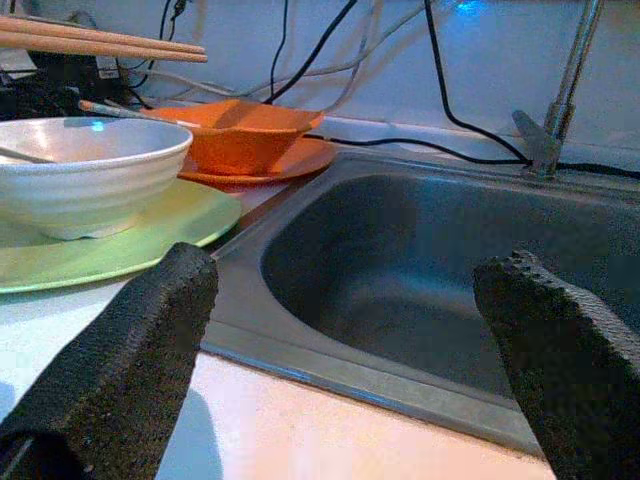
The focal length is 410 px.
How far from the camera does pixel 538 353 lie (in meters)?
0.08

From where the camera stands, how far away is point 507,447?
15.3cm

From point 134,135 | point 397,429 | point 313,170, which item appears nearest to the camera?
point 397,429

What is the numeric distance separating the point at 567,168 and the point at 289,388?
19.52 inches

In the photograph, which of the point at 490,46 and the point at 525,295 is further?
the point at 490,46

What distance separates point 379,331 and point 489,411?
32.6 centimetres

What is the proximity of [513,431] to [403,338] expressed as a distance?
0.33m

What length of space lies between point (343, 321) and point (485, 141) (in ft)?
0.99

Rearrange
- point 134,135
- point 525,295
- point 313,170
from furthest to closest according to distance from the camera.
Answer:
point 313,170 → point 134,135 → point 525,295

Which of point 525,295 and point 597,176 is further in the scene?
point 597,176

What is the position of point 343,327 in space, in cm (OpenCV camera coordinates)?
(2.8, 11.1, 48.6)

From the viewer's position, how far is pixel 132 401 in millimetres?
60

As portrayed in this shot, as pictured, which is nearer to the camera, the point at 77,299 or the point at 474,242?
the point at 77,299

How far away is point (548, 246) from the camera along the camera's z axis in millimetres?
472

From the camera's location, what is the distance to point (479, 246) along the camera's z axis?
500mm

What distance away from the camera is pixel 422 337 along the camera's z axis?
0.48m

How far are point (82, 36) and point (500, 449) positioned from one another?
10.88 inches

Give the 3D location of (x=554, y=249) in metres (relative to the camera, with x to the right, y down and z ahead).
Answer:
(0.276, 0.016, 0.470)

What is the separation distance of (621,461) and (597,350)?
0.02 m

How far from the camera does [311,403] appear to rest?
0.17 meters

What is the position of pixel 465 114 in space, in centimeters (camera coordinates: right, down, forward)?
(19.3, -16.0, 53.1)

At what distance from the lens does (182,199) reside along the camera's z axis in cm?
34.8

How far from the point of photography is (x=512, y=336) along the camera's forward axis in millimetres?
87
